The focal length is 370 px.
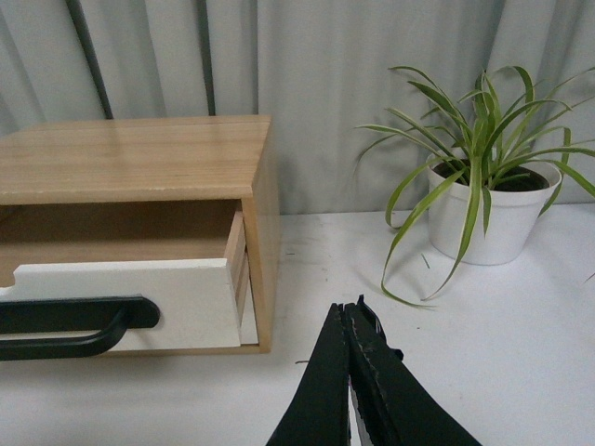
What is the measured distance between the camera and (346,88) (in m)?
0.585

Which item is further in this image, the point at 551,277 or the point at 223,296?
the point at 551,277

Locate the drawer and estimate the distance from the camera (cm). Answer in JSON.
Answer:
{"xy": [178, 293], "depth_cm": 25.3}

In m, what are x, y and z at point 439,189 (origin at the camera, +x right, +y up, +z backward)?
(0.190, 0.052, -0.496)

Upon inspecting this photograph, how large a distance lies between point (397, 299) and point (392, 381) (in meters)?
0.456

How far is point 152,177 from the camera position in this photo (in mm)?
340

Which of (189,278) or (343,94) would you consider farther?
(343,94)

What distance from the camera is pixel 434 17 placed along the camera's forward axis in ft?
1.732

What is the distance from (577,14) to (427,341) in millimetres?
507

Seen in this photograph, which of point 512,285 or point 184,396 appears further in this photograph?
point 512,285

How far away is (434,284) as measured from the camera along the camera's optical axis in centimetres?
53.1

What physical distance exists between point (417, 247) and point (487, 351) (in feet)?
0.720

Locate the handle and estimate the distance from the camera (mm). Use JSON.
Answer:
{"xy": [70, 325], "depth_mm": 263}

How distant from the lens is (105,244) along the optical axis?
39.4cm

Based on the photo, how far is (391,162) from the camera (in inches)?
25.89

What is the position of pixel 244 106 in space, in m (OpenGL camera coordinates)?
(-0.085, 0.192, -0.586)

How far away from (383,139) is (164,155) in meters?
0.376

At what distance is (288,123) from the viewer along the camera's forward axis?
613mm

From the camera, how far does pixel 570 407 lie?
0.364 metres
